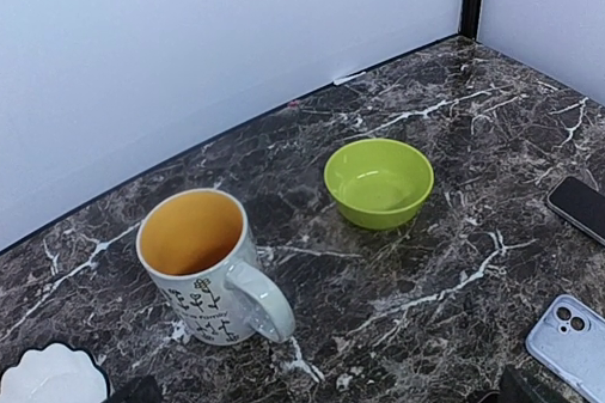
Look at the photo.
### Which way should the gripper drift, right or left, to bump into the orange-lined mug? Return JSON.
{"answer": "left"}

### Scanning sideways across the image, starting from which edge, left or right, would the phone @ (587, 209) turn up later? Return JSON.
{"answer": "left"}

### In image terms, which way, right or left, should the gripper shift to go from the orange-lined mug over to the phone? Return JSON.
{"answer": "right"}

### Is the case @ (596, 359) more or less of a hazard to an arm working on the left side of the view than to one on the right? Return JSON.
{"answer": "less"}

